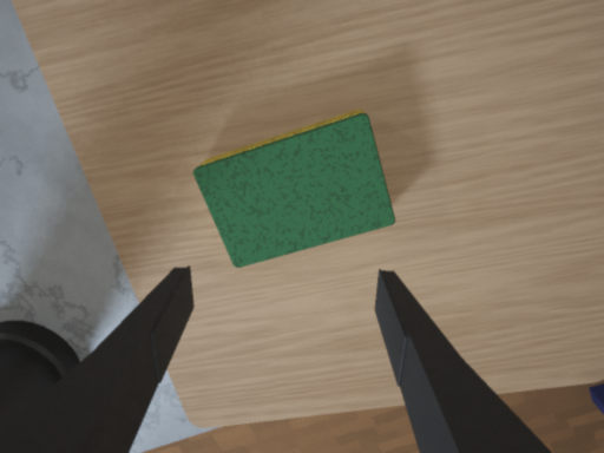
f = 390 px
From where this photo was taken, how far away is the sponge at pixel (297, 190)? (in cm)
24 cm
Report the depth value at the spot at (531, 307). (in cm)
30 cm
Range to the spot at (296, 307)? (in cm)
31 cm
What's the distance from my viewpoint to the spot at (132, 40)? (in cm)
24 cm
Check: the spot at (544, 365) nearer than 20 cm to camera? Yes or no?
no
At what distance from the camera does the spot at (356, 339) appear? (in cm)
32 cm
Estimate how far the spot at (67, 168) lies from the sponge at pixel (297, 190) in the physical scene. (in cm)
16 cm
